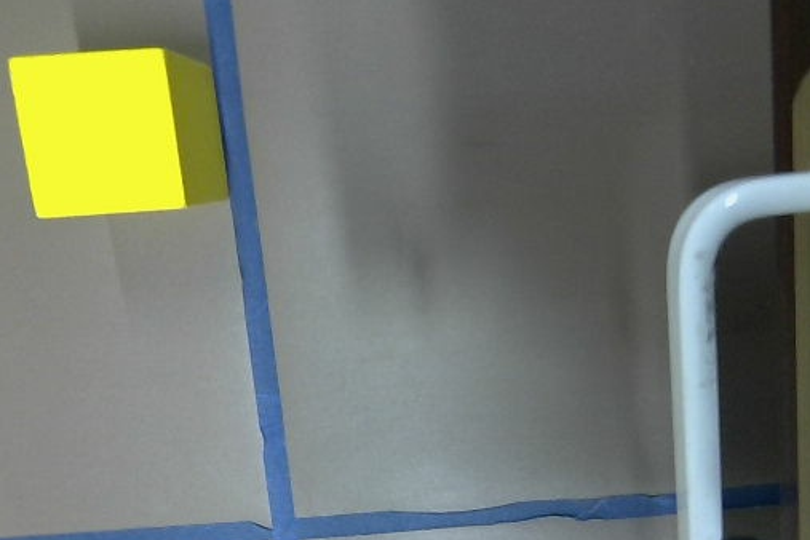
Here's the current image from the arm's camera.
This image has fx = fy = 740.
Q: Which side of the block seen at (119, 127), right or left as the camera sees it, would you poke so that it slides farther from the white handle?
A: right
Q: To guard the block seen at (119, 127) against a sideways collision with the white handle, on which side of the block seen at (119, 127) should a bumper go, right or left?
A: right
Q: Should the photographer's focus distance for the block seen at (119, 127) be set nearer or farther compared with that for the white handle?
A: farther
